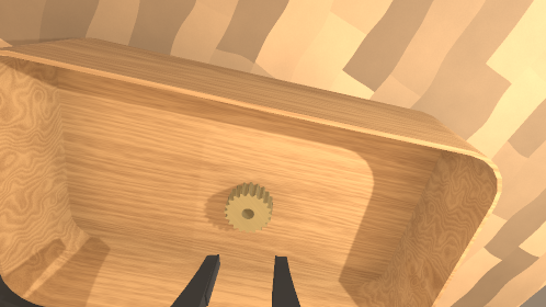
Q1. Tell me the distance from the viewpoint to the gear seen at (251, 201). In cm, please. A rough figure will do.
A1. around 25 centimeters

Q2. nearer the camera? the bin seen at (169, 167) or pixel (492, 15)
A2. pixel (492, 15)

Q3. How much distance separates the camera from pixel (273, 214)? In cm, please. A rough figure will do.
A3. around 27 centimeters

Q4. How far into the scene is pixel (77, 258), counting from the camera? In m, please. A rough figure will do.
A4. around 0.27 meters

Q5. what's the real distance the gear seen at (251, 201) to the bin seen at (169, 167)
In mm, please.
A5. around 73 millimeters

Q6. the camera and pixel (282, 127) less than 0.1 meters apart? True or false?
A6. false

